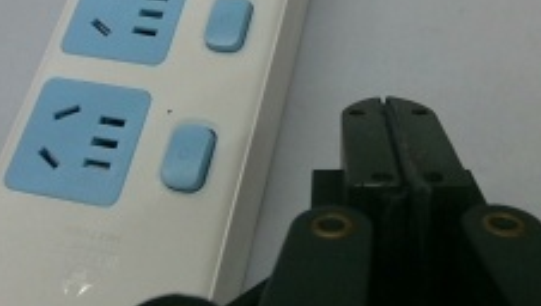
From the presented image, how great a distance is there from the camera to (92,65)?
0.528 feet

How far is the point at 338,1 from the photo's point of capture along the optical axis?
7.34 inches

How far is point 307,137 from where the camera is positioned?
173 millimetres

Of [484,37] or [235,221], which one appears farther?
[484,37]

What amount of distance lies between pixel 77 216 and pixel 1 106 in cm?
7.6

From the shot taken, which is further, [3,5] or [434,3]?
[3,5]

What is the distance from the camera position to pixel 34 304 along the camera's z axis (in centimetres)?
14.3

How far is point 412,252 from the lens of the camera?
3.15 inches

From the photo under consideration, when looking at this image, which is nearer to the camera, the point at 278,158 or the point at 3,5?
the point at 278,158

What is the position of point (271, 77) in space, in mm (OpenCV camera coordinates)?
(1, -23, 155)

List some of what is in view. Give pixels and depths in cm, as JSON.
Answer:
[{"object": "power strip", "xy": [144, 70], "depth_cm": 15.7}]

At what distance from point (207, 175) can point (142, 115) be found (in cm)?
2.7

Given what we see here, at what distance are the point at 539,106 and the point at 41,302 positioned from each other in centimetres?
15.6

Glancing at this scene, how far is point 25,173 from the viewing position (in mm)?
154

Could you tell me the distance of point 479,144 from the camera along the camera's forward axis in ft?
0.53

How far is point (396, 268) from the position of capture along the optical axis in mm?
81

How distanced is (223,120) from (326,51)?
0.05m

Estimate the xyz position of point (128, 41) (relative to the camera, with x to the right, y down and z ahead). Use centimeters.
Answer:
(-4.2, -3.4, 16.1)
